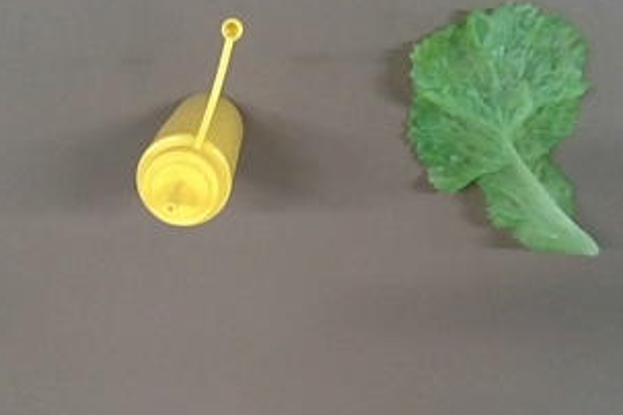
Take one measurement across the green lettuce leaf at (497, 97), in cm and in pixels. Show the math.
Actual size ~ 13.8 cm
Endpoints: (492, 9), (506, 229)
Size in pixels = sqrt((506 - 492)**2 + (229 - 9)**2) = 220 px
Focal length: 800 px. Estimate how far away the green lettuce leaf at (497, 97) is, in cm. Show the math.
Distance from the camera = focal length * actual size / size in pixels = 800 * 13.8 / 220 = 50.2 cm
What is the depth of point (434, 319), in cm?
57.0
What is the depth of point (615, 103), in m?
0.51
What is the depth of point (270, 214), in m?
0.55
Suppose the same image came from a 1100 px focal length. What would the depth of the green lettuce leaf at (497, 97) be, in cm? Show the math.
Distance from the camera = focal length * actual size / size in pixels = 1100 * 13.8 / 220 = 69.0 cm
